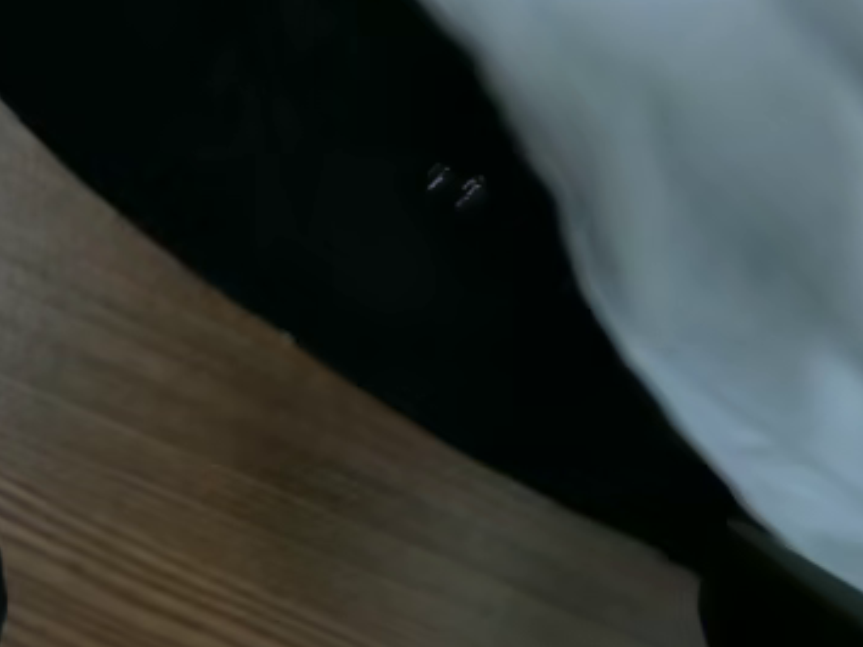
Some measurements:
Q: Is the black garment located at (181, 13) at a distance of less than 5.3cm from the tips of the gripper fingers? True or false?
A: False
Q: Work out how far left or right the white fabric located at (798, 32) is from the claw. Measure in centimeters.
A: right by 9.0
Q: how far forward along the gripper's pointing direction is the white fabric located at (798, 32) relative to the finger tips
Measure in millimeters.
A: 94
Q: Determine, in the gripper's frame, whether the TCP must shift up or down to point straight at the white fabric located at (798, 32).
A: up
